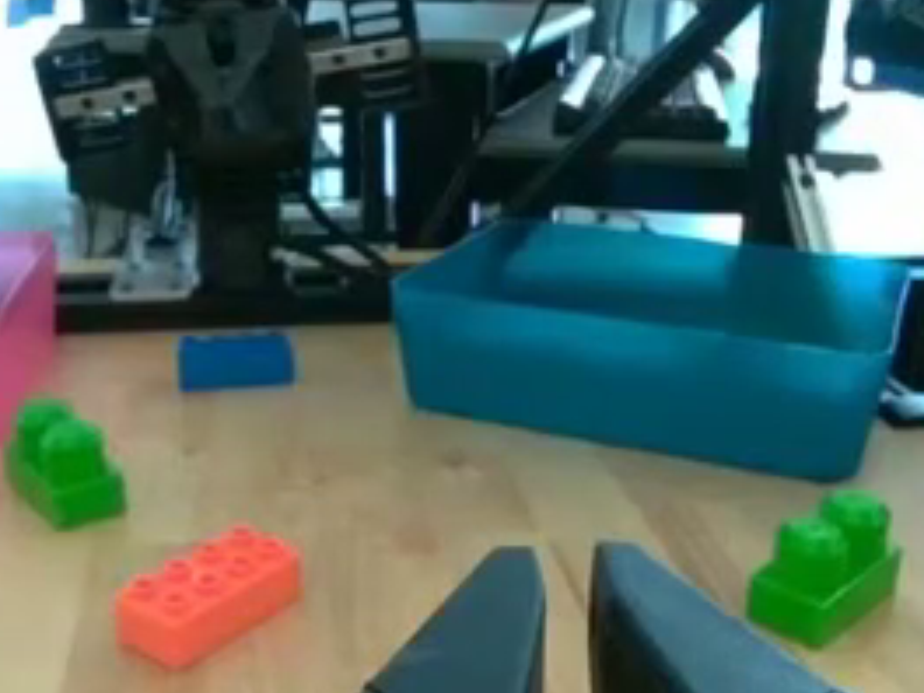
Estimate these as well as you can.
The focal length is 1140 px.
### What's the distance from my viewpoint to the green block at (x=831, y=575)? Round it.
41 cm

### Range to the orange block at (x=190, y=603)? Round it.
40 cm

